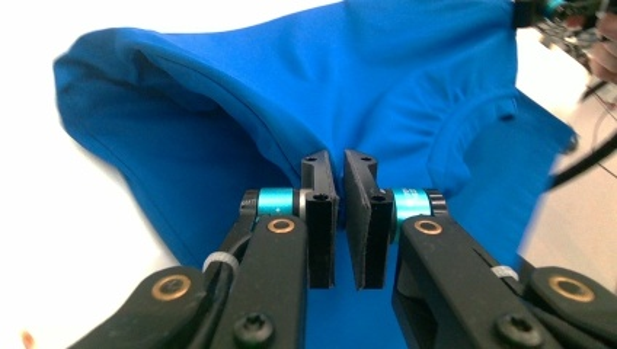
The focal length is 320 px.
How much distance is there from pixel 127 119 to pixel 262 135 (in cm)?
8.5

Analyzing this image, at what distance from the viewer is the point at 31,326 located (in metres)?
0.116

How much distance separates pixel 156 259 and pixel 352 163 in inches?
3.98

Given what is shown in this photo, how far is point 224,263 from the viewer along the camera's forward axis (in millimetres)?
67

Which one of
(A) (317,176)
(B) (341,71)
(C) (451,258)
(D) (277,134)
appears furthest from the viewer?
(B) (341,71)

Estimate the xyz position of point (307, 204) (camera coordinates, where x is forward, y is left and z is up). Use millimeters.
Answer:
(83, 0, -8)

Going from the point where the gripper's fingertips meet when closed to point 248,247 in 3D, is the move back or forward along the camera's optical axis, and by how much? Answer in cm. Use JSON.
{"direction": "back", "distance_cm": 4.5}

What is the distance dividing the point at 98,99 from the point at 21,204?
0.059 metres

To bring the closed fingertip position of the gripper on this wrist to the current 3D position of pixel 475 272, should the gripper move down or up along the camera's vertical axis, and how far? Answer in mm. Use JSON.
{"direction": "down", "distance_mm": 17}

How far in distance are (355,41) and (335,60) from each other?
2.6 centimetres

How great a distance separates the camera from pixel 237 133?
0.572ft

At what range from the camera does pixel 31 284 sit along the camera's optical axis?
0.401ft

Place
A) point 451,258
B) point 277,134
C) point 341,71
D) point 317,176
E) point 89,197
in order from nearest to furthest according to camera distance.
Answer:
point 451,258 → point 317,176 → point 277,134 → point 89,197 → point 341,71

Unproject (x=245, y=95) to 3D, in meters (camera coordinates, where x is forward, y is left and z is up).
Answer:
(0.114, 0.023, 0.029)

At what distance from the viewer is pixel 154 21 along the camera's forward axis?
21.7 cm

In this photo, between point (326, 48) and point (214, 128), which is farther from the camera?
point (326, 48)

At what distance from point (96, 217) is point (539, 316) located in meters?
0.162

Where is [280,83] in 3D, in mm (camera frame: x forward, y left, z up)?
(182, 16, 52)

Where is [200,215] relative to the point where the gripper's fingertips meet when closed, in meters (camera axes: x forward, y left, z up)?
(0.036, 0.061, -0.017)

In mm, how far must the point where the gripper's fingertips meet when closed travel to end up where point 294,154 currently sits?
23

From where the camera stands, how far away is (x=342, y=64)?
7.90 inches

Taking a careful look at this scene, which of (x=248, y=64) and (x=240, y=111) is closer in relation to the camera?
(x=240, y=111)

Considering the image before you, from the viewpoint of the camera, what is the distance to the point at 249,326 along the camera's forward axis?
4.8 cm

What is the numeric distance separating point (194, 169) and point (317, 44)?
11.1cm

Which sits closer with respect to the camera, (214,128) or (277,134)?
(277,134)

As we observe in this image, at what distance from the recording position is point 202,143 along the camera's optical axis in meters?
0.170

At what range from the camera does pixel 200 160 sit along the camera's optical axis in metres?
0.166
